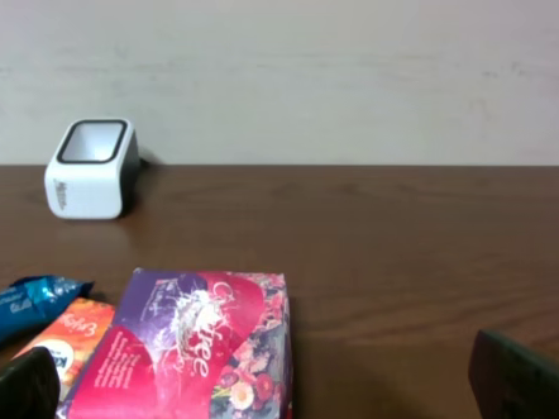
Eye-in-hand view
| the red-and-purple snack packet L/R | left |
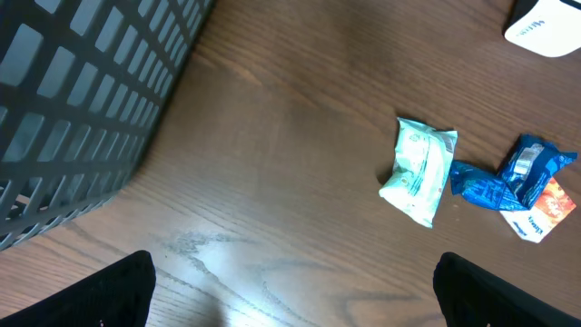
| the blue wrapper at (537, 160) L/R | right |
